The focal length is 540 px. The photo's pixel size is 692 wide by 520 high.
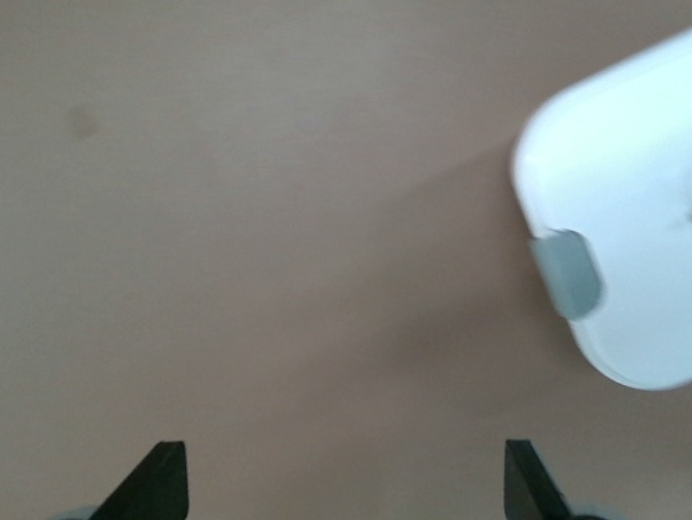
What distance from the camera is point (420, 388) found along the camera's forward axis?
20.62 inches

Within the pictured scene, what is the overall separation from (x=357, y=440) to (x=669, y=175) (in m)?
0.369

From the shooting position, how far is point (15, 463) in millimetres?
568

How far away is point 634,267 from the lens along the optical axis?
1.176 ft

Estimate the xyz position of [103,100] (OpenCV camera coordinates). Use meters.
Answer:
(-0.207, -0.136, 0.469)

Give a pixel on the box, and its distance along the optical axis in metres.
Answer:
(689, 209), 0.348 metres

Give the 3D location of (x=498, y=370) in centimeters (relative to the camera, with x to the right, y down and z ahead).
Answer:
(14.8, 10.7, 51.4)

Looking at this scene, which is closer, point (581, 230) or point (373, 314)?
point (581, 230)

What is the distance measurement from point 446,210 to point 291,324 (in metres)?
0.180

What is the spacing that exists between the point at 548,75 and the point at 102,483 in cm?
58.3

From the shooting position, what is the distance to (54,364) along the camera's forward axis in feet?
1.763

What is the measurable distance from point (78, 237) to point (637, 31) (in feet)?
1.703

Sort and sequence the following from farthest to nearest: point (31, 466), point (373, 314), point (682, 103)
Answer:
point (31, 466)
point (373, 314)
point (682, 103)

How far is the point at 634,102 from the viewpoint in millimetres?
332

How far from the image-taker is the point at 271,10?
1.454 ft

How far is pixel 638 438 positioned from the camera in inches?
20.59

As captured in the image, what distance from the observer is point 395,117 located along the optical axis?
0.459 metres

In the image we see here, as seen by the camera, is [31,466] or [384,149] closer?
[384,149]
